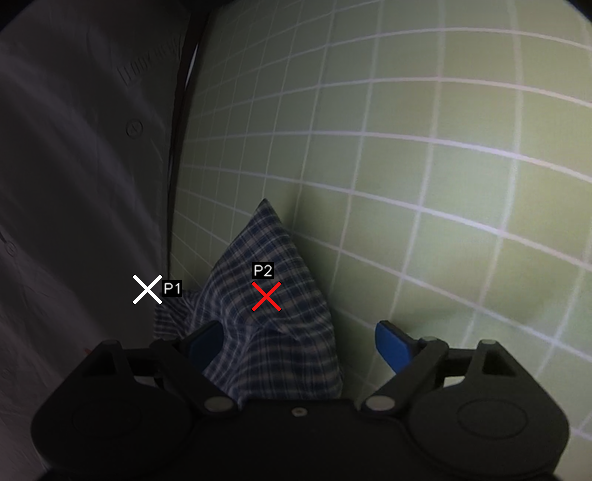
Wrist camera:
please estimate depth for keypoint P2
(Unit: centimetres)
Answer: 16.3
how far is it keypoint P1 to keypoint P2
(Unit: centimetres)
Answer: 37.7
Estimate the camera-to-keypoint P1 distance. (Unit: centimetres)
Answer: 43.9
